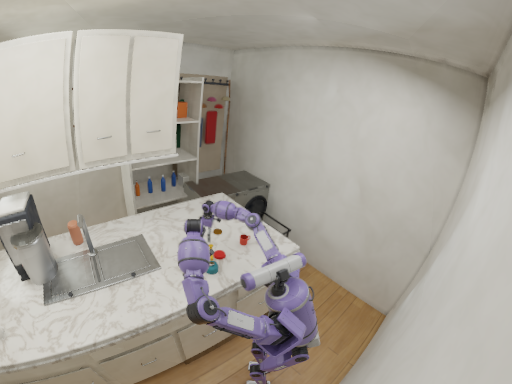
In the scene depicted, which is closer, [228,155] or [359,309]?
[359,309]

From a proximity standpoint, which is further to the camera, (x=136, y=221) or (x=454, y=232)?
(x=136, y=221)

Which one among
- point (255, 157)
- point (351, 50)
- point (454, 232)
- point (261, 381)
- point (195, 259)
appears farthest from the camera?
point (255, 157)

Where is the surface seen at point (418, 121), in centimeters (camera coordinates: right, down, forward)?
(152.2, -66.1, 166.0)

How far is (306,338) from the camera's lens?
1.012 meters

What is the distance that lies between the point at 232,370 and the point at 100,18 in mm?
3417

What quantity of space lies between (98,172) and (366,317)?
13.318 ft

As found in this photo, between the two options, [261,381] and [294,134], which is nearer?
[261,381]

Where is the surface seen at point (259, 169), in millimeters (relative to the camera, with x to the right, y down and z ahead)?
(54, -347, 3470)

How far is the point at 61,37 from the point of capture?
791 millimetres

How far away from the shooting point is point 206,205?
56.90 inches

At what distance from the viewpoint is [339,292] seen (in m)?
2.606

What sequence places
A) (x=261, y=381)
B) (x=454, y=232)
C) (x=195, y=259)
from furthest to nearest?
(x=261, y=381), (x=454, y=232), (x=195, y=259)

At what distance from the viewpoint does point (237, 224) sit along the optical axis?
7.078 ft

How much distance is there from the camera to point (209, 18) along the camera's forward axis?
1638 mm

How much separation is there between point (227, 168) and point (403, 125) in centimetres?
304.3

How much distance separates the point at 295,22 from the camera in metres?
1.551

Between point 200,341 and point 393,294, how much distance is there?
7.124 feet

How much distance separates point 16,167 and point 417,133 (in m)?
3.241

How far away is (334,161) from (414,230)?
118.9 cm

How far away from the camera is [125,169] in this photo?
2.553m

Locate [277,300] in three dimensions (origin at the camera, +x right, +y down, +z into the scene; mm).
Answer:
(97, 489, 934)

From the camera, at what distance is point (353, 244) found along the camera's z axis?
2484mm
